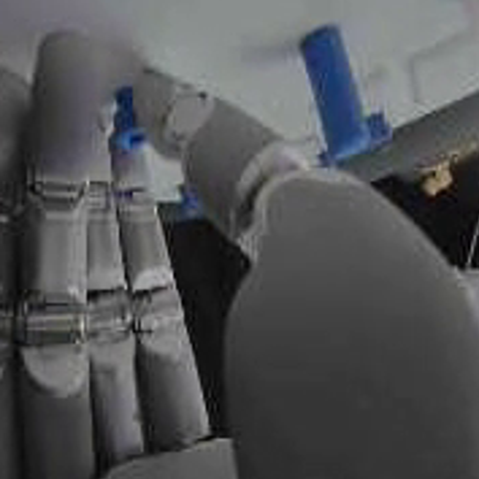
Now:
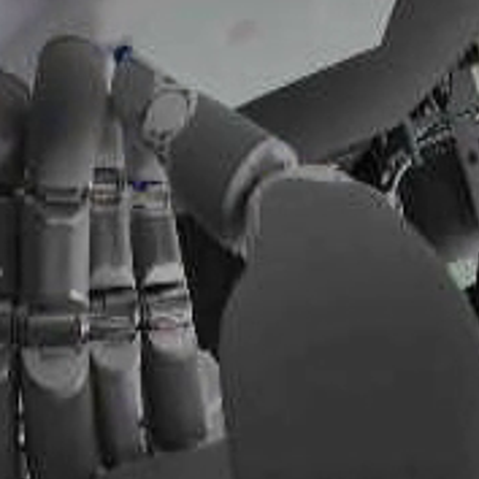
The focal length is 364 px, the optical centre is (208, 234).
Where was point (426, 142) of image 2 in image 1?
out of view
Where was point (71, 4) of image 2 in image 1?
[463, 37]
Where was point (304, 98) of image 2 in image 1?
out of view
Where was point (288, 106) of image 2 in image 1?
out of view
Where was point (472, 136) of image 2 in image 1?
out of view
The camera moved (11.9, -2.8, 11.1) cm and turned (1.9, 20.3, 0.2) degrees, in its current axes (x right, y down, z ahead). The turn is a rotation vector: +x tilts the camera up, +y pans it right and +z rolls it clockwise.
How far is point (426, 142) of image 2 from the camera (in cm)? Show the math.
Same point in image 1: out of view, so can't triangulate
Depth ~ 117.7 cm
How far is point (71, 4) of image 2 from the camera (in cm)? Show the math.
Same point in image 1: (463, 37)
Lens distortion: too large to triangulate
Depth ~ 9.7 cm
